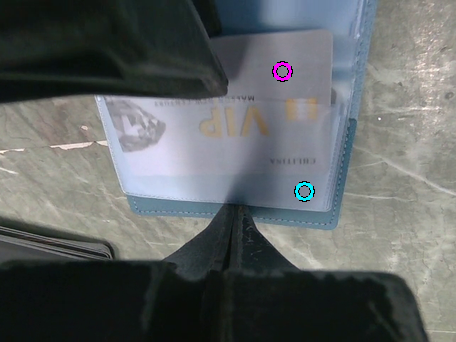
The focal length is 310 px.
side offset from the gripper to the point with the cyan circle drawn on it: 3.0 cm to the right
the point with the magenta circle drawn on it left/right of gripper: right
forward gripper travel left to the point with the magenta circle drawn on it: 1.4 cm
